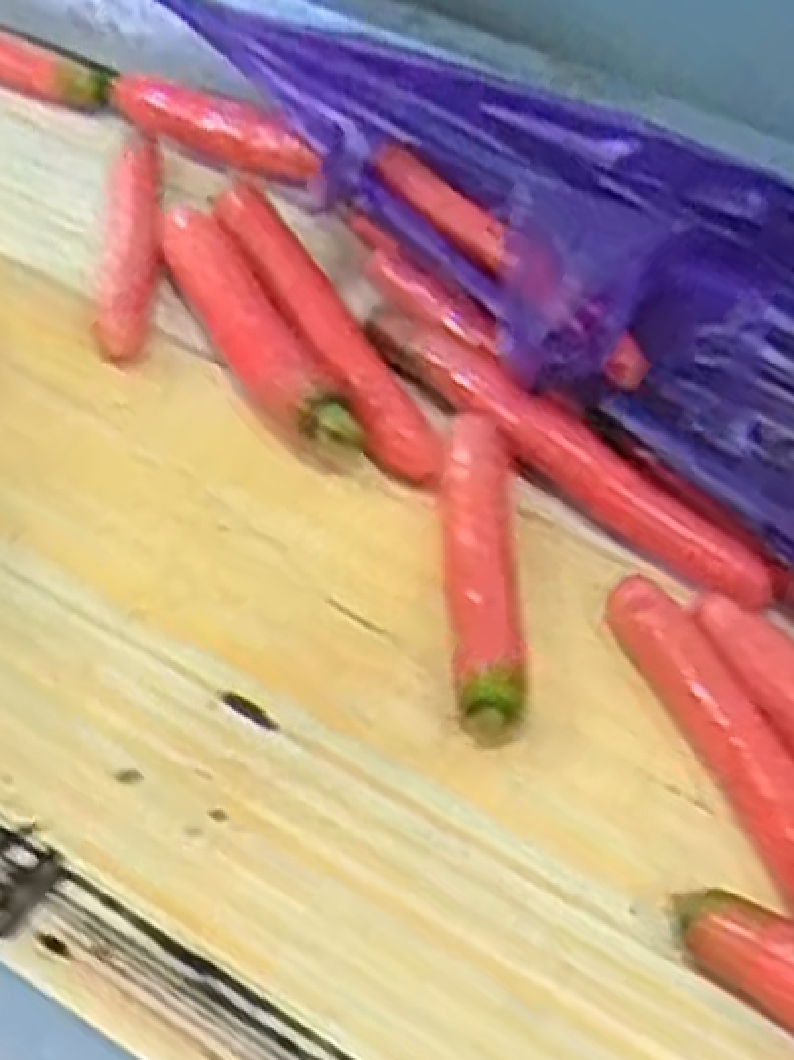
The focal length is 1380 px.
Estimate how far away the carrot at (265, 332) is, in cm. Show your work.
Edge pixels: (176, 208), (352, 449)
Real size ≈ 18.3 cm
Size in the image = √((352 - 176)² + (449 - 208)²) = 298 px
Depth = focal length · real size / size in the image = 1380 · 18.3 / 298 = 84.7 cm
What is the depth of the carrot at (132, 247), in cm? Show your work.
Edge pixels: (146, 135), (117, 363)
Real size ≈ 15.5 cm
Size in the image = √((146 - 117)² + (363 - 135)²) = 230 px
Depth = focal length · real size / size in the image = 1380 · 15.5 / 230 = 93.0 cm
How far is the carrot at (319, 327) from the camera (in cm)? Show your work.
Edge pixels: (233, 182), (430, 485)
Real size ≈ 22.9 cm
Size in the image = √((430 - 233)² + (485 - 182)²) = 361 px
Depth = focal length · real size / size in the image = 1380 · 22.9 / 361 = 87.5 cm
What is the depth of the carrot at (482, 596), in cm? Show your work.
Edge pixels: (470, 412), (495, 739)
Real size ≈ 17.3 cm
Size in the image = √((495 - 470)² + (739 - 412)²) = 328 px
Depth = focal length · real size / size in the image = 1380 · 17.3 / 328 = 72.8 cm
